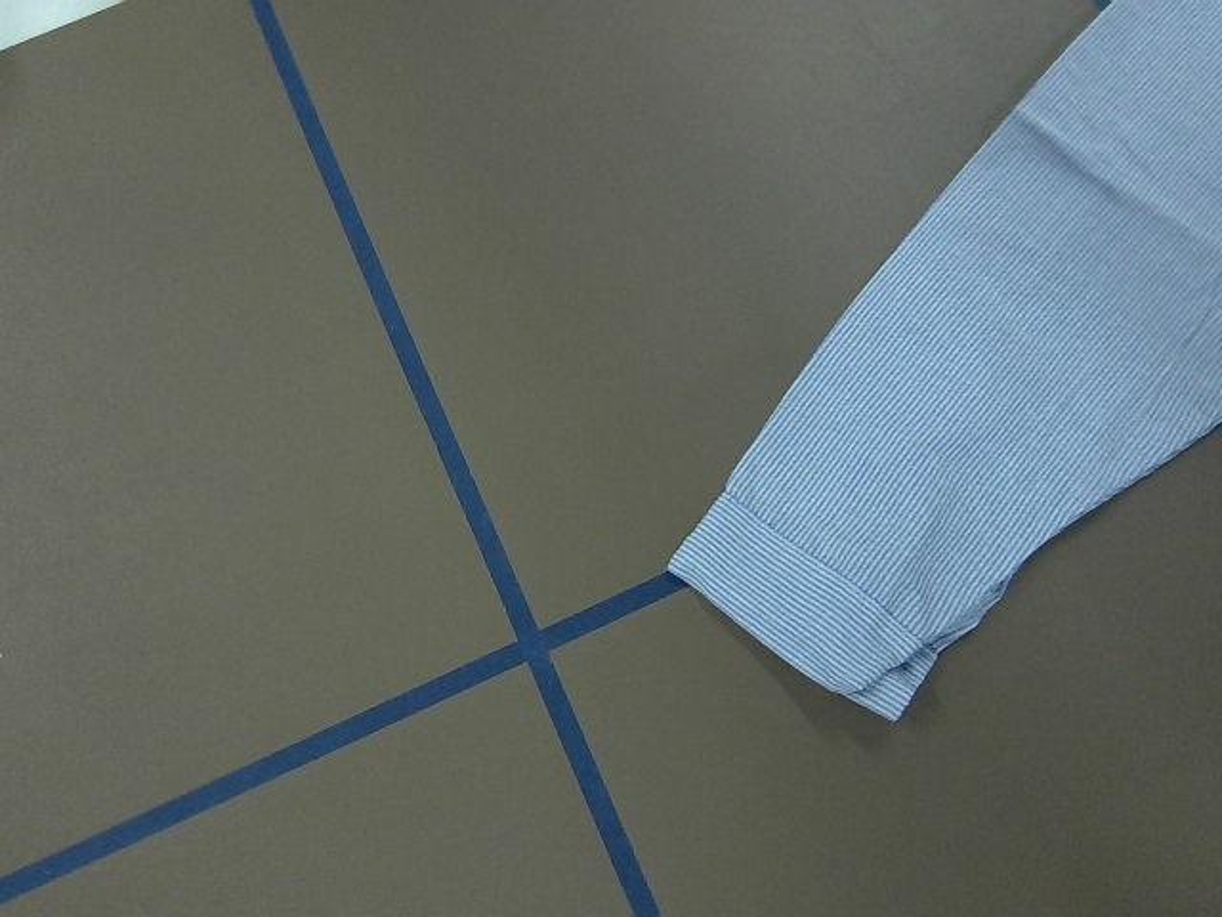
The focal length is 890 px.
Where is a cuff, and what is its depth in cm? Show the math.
Pixel: (812, 616)
Edge pixels: (693, 531), (915, 690)
Span in the image = √((915 - 693)² + (690 - 531)²) = 273 px
True span ≈ 11.4 cm
Depth = focal length × true span / span in the image = 890 × 11.4 / 273 = 37.2 cm
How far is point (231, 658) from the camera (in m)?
0.39
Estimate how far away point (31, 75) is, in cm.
46.2
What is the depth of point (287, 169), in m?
0.45
